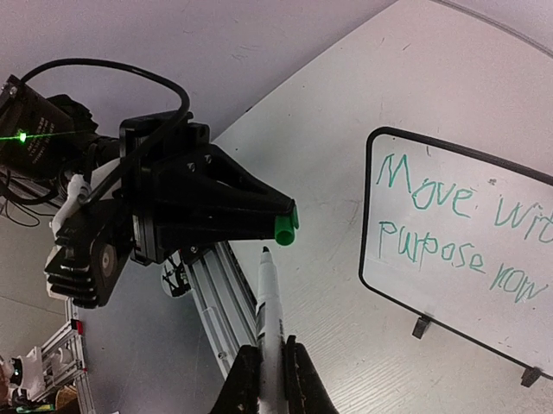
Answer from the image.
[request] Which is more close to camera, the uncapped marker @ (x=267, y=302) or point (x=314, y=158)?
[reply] uncapped marker @ (x=267, y=302)
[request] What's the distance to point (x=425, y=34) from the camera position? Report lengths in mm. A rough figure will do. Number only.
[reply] 495
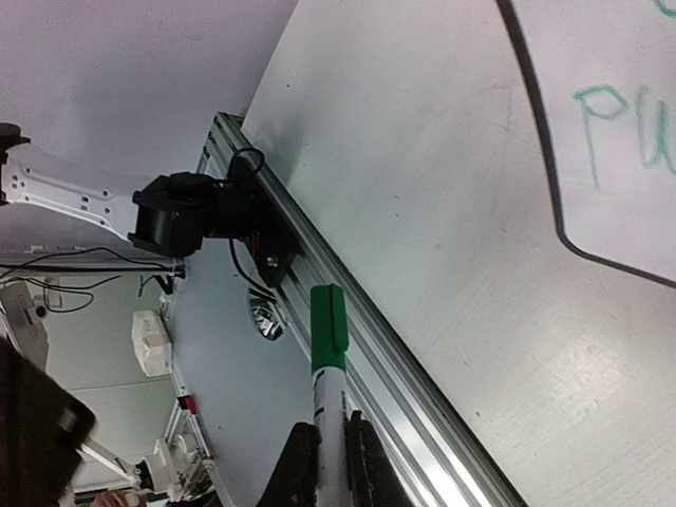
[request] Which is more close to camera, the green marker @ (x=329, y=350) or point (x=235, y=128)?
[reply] green marker @ (x=329, y=350)
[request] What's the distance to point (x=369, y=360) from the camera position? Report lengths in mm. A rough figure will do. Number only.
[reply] 317
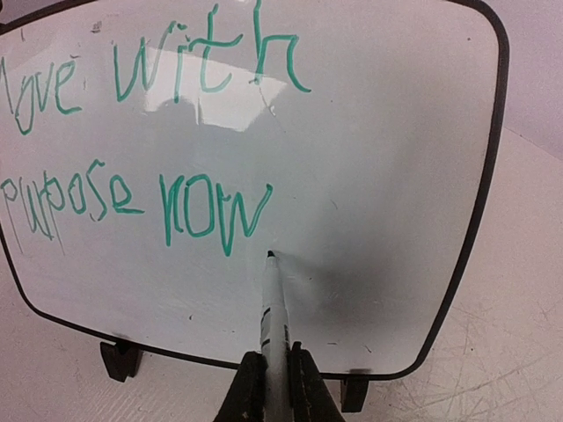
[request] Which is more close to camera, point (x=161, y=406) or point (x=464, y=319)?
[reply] point (x=161, y=406)
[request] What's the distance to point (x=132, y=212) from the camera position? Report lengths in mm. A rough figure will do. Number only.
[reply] 136
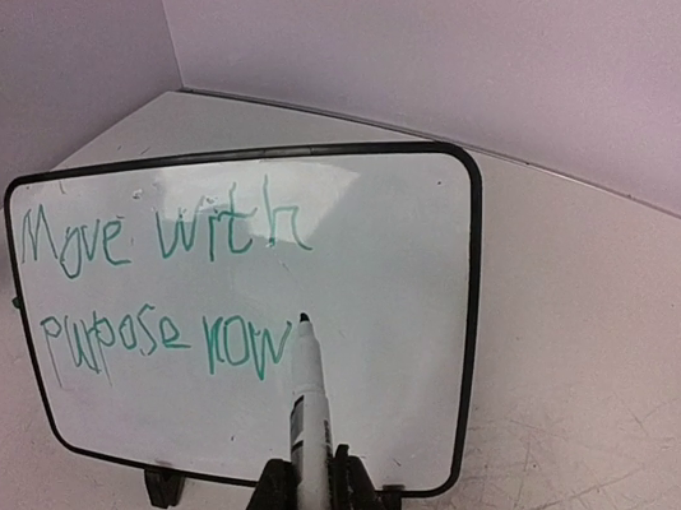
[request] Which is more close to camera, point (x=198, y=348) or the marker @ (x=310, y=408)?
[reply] marker @ (x=310, y=408)
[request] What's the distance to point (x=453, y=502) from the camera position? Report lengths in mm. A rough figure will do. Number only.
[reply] 265
